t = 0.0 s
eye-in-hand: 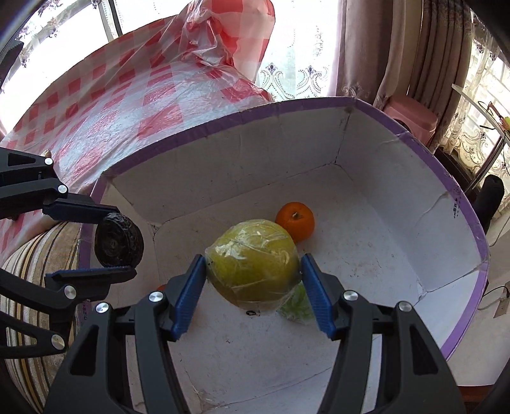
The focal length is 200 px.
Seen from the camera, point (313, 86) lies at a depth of 89 centimeters.
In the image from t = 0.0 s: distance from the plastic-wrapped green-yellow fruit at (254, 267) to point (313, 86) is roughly 111 centimeters
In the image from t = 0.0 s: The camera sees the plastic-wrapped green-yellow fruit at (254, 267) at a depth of 10 centimeters.
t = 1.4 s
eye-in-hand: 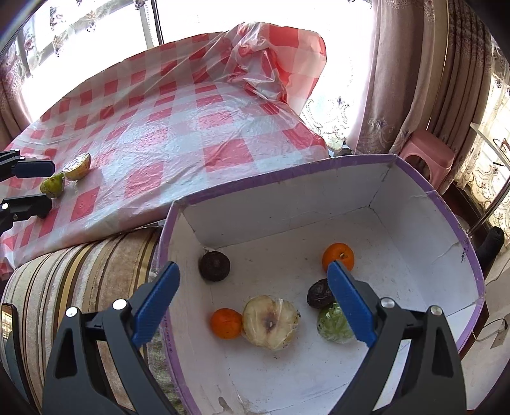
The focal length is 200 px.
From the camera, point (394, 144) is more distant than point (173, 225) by 63 centimeters.
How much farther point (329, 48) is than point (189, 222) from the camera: 42 centimeters.
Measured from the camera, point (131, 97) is 47 centimeters away.
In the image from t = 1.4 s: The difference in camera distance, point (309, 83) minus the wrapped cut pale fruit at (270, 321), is 15 centimeters.
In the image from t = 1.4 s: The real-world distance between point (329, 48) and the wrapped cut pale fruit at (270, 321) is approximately 103 centimeters.
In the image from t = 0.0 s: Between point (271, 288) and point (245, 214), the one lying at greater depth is point (245, 214).
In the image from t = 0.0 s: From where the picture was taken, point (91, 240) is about 12 centimeters away.
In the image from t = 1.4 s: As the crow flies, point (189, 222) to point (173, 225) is 4 centimeters.
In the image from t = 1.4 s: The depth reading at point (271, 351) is 19 centimeters.
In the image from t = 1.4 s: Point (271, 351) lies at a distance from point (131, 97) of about 74 centimeters.
